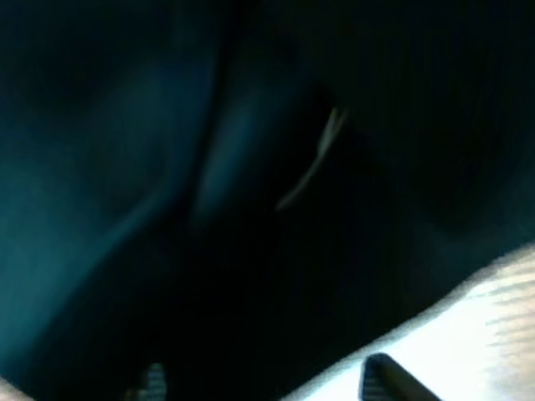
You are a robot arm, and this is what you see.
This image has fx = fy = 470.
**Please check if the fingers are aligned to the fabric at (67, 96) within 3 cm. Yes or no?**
no

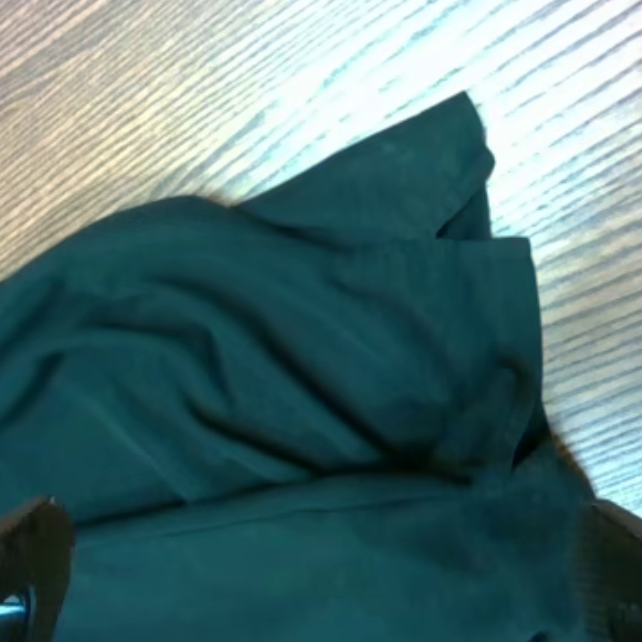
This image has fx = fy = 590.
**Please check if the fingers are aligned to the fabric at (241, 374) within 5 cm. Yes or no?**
no

